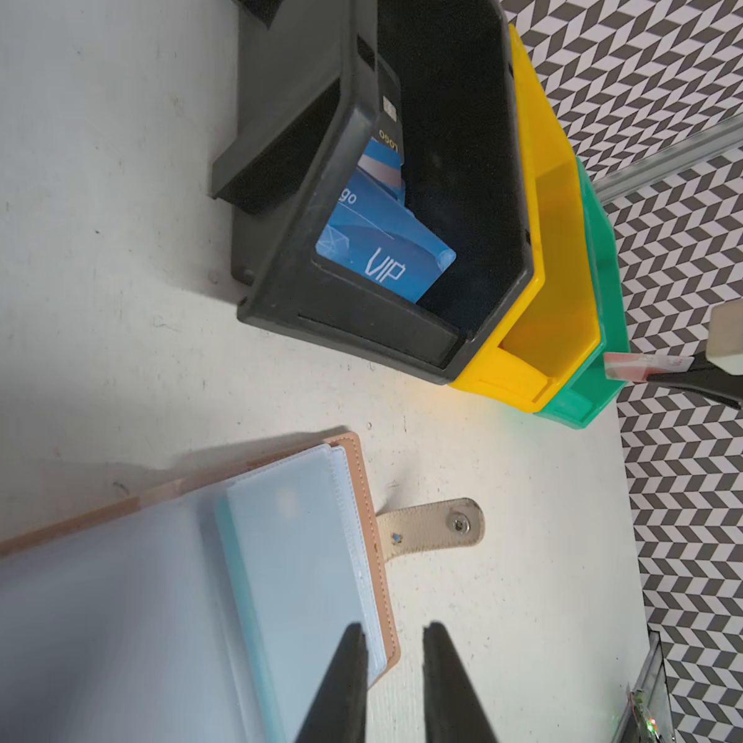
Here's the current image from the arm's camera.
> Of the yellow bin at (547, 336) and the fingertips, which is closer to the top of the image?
The yellow bin at (547, 336)
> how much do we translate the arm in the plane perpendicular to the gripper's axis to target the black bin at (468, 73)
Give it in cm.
5.0cm right / 13.3cm up
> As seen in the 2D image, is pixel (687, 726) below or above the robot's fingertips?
Below
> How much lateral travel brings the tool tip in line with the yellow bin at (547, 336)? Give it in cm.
12.8cm right
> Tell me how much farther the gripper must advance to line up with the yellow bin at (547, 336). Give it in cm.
Around 23.3cm
